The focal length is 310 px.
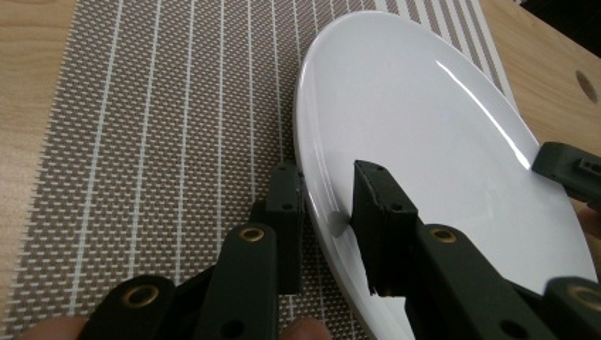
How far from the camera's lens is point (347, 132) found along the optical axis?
0.444 ft

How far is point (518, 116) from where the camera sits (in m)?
0.209

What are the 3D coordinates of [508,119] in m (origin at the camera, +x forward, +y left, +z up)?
(0.210, -0.143, 0.035)

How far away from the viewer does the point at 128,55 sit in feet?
0.356

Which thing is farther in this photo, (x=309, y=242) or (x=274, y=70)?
(x=274, y=70)

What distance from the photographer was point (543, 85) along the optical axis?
1.022ft

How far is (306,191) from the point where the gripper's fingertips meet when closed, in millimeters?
23

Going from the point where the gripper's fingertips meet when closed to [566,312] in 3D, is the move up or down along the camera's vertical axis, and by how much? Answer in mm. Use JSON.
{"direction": "down", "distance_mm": 17}

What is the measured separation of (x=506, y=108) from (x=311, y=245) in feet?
0.604

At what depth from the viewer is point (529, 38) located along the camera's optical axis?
13.32 inches

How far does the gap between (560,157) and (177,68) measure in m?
0.229

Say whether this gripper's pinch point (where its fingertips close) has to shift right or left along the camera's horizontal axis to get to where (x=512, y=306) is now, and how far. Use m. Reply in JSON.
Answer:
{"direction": "right", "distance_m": 0.024}

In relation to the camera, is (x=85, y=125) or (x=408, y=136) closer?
(x=85, y=125)

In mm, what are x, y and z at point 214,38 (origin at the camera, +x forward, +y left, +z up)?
(129, 36, 55)

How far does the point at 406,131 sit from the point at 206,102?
107 millimetres

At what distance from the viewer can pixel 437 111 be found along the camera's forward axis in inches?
7.43

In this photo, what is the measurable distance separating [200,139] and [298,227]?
0.057 m

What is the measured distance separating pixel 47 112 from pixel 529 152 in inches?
10.26

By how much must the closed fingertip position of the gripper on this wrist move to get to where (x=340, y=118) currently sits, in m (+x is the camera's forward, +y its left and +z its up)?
(0.021, -0.008, 0.030)

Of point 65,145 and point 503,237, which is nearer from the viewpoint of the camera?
point 65,145

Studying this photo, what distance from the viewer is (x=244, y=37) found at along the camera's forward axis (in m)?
0.137

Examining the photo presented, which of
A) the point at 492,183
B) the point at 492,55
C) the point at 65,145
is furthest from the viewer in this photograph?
the point at 492,55

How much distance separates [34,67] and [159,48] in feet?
0.126

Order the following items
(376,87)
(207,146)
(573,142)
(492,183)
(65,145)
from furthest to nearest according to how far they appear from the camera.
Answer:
(573,142)
(492,183)
(376,87)
(207,146)
(65,145)

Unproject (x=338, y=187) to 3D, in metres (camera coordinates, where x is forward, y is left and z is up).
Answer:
(0.111, -0.013, -0.006)

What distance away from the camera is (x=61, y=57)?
0.321 ft

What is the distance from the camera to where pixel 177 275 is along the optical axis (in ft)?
0.308
